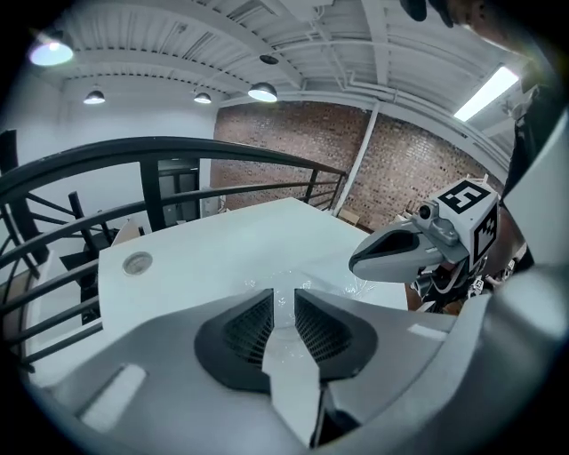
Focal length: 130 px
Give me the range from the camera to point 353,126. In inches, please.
Around 87.8 inches.
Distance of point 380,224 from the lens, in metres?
That's 2.466 metres.
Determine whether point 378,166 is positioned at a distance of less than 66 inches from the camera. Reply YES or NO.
NO
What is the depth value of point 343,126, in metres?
Looks like 2.334 metres.
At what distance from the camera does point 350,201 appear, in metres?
Looks like 2.708 metres.
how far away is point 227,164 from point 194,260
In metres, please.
About 5.319 metres.
